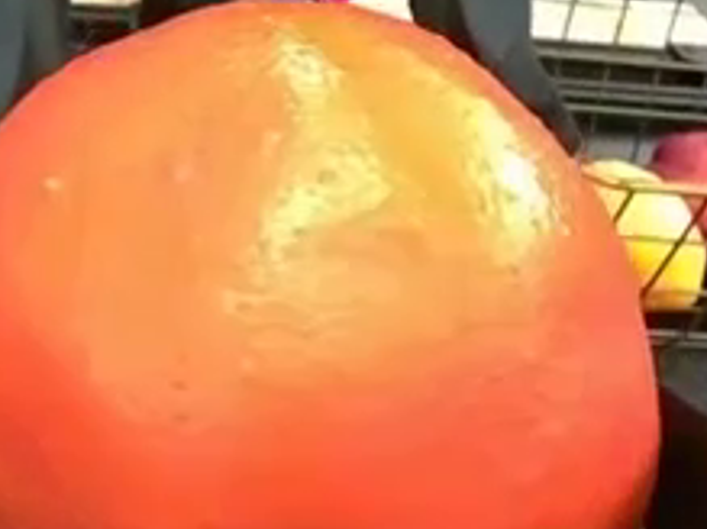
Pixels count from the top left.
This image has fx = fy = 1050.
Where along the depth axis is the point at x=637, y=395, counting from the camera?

Looks like 93 mm.

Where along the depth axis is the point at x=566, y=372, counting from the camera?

Looks like 85 mm.

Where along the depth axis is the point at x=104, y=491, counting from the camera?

Looks like 77 mm.

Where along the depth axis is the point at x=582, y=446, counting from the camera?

Looks like 85 mm.

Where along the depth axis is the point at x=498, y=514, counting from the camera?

Looks like 81 mm.

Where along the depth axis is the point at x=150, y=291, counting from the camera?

Looks like 78 mm.

